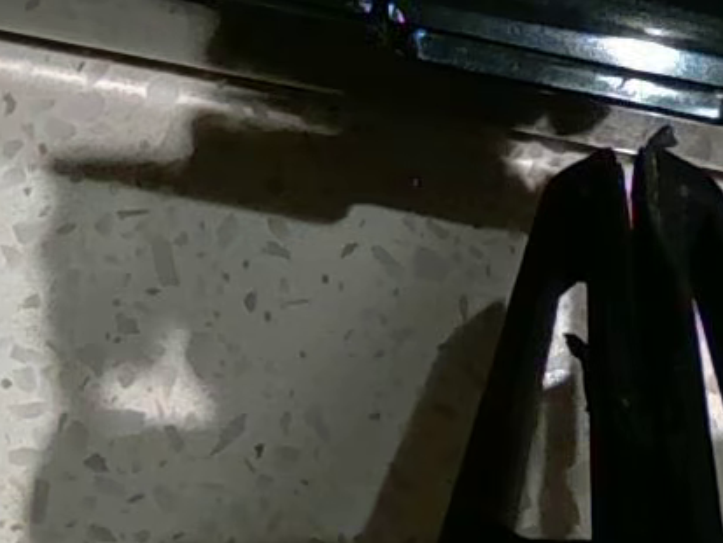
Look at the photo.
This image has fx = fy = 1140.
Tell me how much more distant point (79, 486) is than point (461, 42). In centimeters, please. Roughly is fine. 5cm
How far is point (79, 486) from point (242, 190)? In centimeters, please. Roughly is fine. 5cm
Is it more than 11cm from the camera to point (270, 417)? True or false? true
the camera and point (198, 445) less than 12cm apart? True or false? false
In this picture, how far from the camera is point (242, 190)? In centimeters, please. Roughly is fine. 18cm
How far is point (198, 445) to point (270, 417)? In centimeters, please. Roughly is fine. 1cm
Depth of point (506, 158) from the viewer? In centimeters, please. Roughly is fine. 17cm
